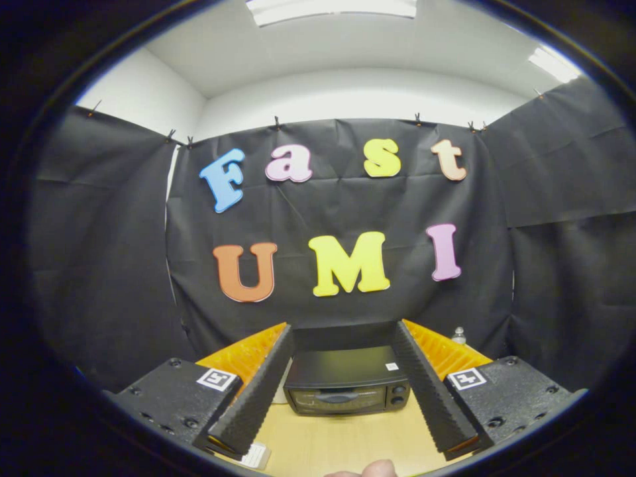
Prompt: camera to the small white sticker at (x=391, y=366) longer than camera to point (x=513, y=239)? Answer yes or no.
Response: no

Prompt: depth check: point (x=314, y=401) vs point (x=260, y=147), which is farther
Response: point (x=260, y=147)

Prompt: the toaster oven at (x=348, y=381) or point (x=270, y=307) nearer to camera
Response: toaster oven at (x=348, y=381)

